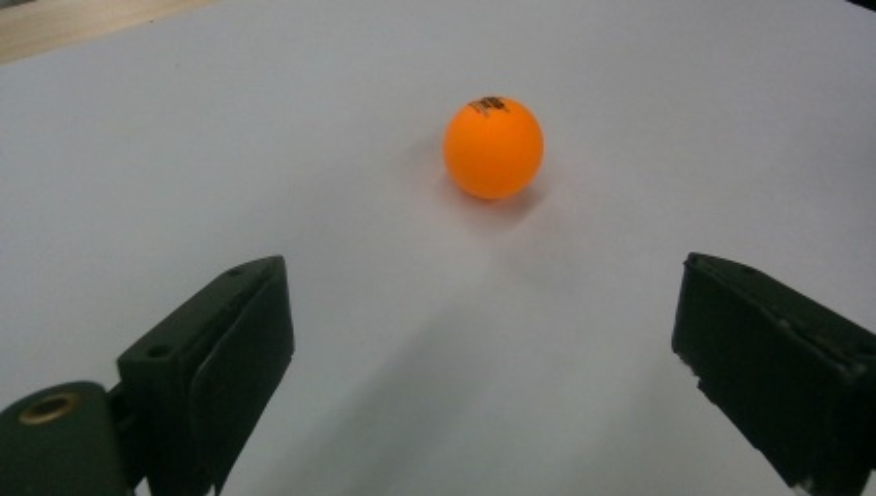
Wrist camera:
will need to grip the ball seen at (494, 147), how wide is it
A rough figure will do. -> Around 4 centimetres.
